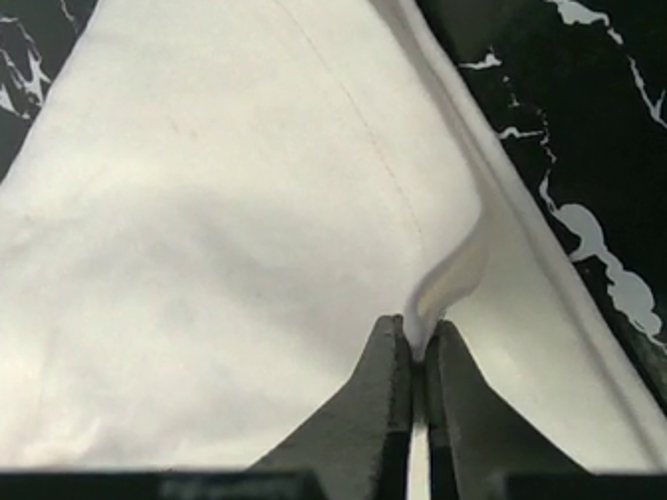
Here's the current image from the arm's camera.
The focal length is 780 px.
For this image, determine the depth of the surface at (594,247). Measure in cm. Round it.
About 14cm.
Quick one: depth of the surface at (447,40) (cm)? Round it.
About 15cm.
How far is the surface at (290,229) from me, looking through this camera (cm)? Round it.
About 20cm.
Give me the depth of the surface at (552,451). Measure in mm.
About 84mm.
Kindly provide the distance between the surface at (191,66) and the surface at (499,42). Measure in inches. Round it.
About 4in.
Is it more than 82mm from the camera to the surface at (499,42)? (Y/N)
Y.
